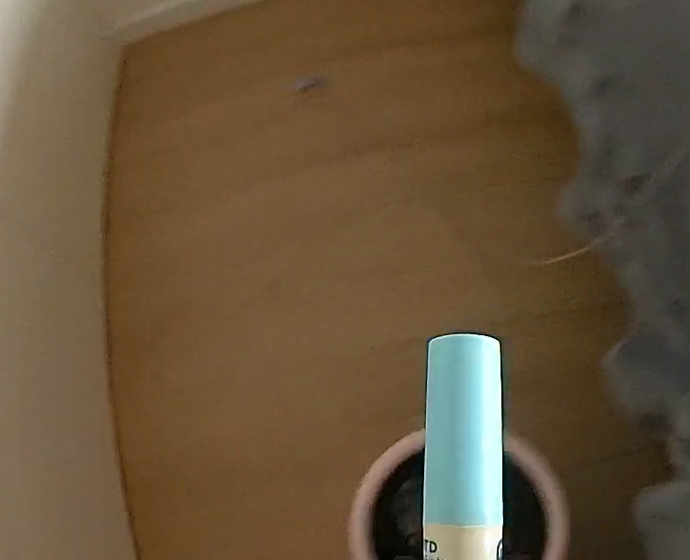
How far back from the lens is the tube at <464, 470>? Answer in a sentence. It's roughly 4.1 inches from the lens.
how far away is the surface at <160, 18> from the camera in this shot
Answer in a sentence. The depth is 38.0 inches.
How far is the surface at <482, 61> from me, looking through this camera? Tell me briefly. Roughly 32.2 inches from the viewpoint.
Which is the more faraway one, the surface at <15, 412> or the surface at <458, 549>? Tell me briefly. the surface at <15, 412>
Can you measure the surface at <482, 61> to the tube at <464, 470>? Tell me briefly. 32.8 inches or so.
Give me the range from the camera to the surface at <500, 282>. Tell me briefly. 27.0 inches.
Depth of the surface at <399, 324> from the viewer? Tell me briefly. About 27.1 inches.
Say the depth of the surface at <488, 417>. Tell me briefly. 4.3 inches, roughly.
